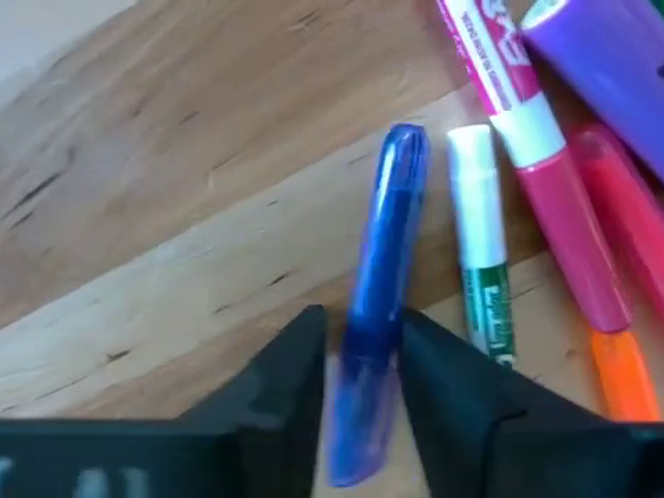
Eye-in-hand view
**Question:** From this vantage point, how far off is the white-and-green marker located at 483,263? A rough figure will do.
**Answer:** 90 mm

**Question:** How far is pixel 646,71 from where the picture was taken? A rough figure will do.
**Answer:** 81 mm

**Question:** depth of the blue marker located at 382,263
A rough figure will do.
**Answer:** 90 mm

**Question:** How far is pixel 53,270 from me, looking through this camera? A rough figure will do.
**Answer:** 98 mm

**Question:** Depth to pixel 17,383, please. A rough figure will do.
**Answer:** 105 mm

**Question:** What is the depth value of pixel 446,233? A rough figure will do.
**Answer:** 99 mm

